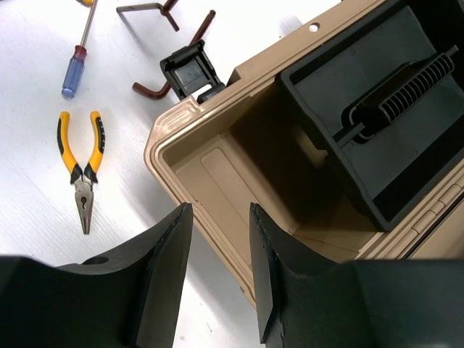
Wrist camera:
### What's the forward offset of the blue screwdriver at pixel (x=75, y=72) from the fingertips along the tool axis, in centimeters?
27.3 centimeters

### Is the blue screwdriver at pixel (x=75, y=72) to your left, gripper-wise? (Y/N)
Y

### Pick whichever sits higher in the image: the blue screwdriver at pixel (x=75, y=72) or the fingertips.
the blue screwdriver at pixel (x=75, y=72)

